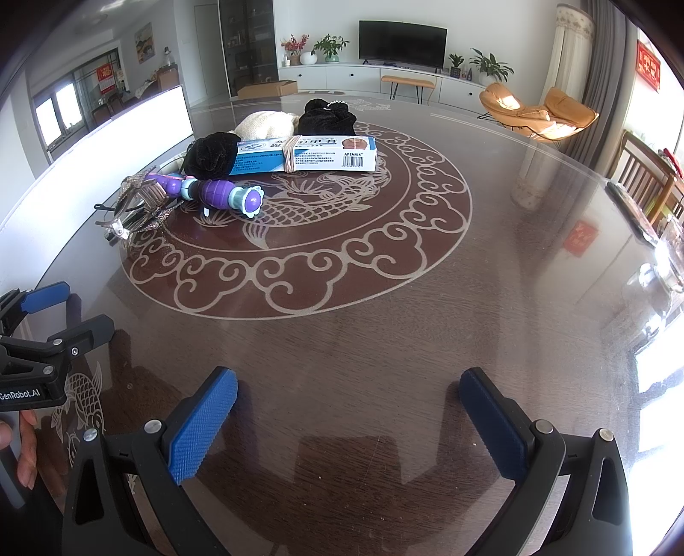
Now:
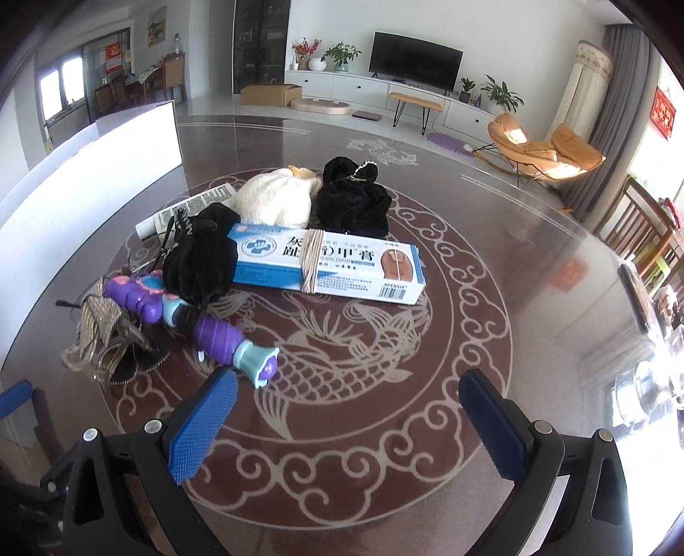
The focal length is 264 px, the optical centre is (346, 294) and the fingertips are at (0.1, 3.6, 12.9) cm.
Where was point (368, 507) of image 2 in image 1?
[330, 297]
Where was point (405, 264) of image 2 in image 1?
[361, 142]
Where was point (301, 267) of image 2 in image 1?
[282, 149]
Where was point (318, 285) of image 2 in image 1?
[296, 162]
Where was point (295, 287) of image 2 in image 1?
[280, 168]
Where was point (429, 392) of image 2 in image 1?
[388, 217]
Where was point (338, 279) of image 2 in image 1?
[309, 154]
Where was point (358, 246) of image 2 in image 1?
[326, 138]
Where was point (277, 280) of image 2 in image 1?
[266, 164]
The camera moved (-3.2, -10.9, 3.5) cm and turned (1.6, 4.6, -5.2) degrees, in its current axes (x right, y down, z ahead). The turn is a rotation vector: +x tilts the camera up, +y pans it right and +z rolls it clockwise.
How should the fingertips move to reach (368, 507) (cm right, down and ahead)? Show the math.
Same point in image 1: (330, 297)
Lens distortion: too large to triangulate
Depth by eye ≈ 10.6 cm
Right of the camera ≈ 1.2 cm
Down from the camera ≈ 11.4 cm
From the fingertips = (right, down, depth) − fingertips = (1.2, 11.4, 10.6) − (0.1, 3.6, 12.9) = (1.1, 7.8, -2.3) cm
Would the fingertips close on that exact spot? no
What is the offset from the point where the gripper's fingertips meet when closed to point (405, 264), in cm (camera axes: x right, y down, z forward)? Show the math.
Same point in image 1: (361, 142)
Lens distortion: too large to triangulate
Depth by eye ≈ 18.0 cm
Right of the camera = (x − centre x) × depth / focal length = (405 − 346) × 18.0 / 264 = 4.0 cm
Down from the camera = (y − centre y) × depth / focal length = (264 − 294) × 18.0 / 264 = -2.0 cm
From the fingertips = (right, down, depth) − fingertips = (4.0, -2.0, 18.0) − (0.1, 3.6, 12.9) = (3.9, -5.6, 5.1) cm
Would the fingertips close on that exact spot? no
